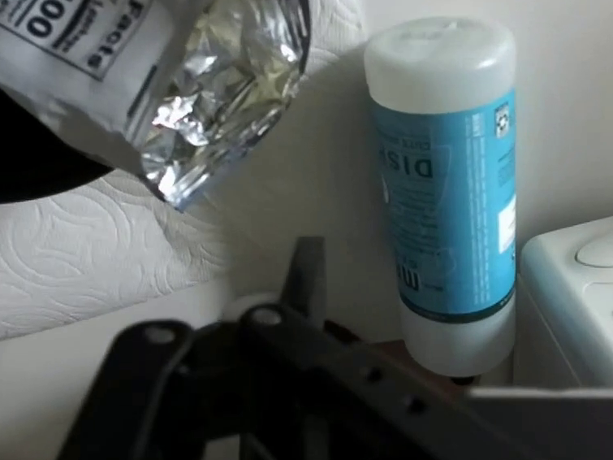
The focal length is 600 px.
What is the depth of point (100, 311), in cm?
32.9
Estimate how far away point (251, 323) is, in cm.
11.1
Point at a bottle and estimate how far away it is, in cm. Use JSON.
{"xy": [440, 59], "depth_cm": 22.9}
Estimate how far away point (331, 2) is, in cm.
25.5
